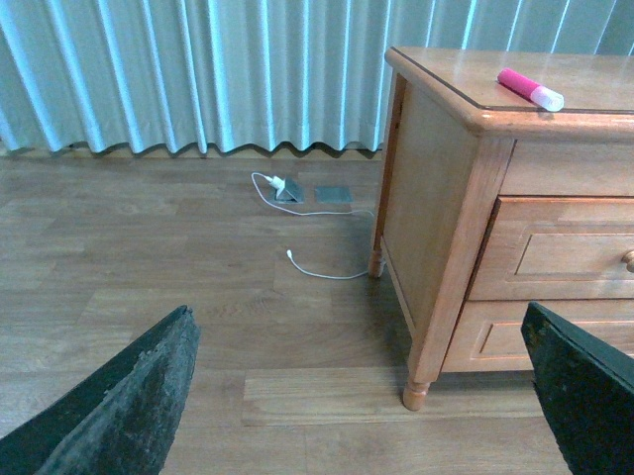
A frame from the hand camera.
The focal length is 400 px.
Can you tell how far the wood floor at (149, 257) is from the camera? A rough figure will do. -> 100cm
Determine the distance from the spot at (456, 447) to the wood floor at (149, 257). A rough figure will do. -> 80cm
From the camera, how far is the spot at (244, 248)? A rough figure will do. -> 105cm
How far off is the spot at (63, 288) from the spot at (205, 403)? A rough figure will do. -> 48cm
From this vantage point, how far off is the spot at (40, 192)? A rough figure will do. -> 124cm
